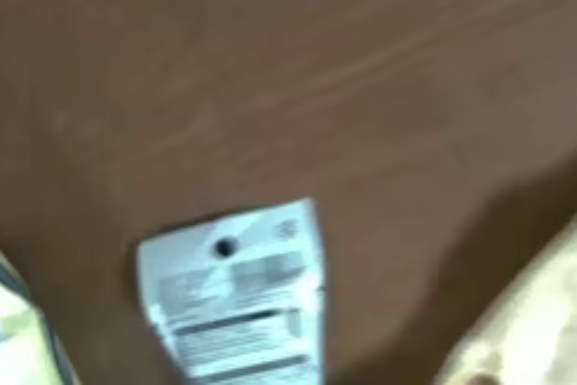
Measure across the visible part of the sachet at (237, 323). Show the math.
Actual size ≈ 7.1 cm
Edge pixels: (162, 342), (324, 302)
Size in the image = √((324 − 162)² + (342 − 302)²) = 167 px
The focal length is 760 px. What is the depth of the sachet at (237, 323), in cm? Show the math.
Distance = focal length × actual size / size in the image = 760 × 7.1 / 167 = 32.3 cm
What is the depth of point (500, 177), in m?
0.323
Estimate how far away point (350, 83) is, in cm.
33.2
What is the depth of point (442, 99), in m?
0.326
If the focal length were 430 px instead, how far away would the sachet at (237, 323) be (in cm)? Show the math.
Distance = focal length × actual size / size in the image = 430 × 7.1 / 167 = 18.3 cm
